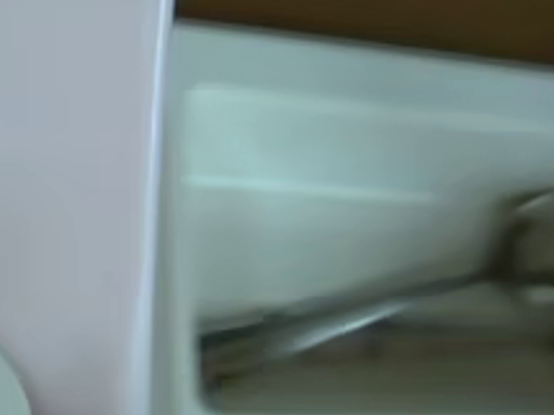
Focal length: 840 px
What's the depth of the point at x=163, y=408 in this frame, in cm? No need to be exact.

~22 centimeters

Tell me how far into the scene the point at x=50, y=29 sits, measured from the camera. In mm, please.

~78 millimeters

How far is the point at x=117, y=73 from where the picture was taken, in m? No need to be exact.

~0.08 meters

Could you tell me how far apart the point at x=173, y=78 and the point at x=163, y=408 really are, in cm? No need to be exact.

~10 centimeters

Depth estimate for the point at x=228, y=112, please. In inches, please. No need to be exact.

~10 inches

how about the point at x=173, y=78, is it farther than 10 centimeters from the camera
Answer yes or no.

yes

